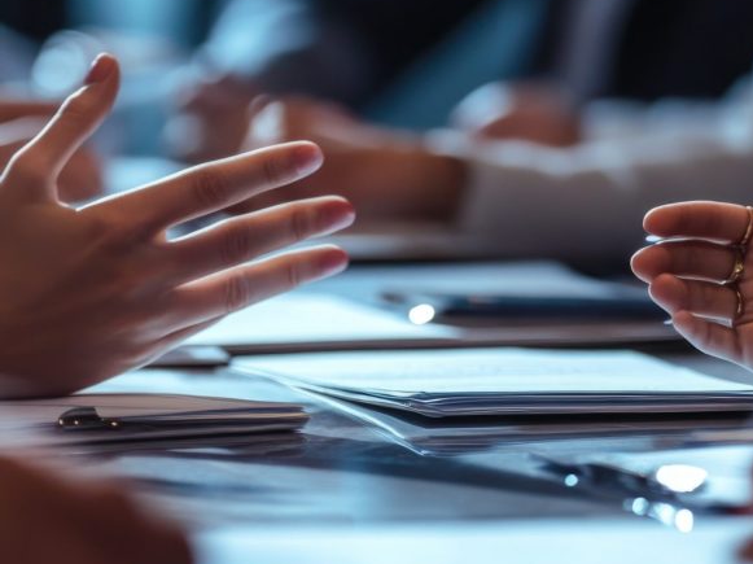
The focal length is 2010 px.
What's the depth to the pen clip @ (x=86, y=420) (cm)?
99.5

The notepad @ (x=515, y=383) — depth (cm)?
106.6

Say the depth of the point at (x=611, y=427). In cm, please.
100.8

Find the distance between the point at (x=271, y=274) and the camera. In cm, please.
111.8

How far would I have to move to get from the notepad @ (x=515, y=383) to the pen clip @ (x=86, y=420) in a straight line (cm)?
22.5

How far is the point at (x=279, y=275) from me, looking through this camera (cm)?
112.2

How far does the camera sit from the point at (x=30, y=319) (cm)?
103.9

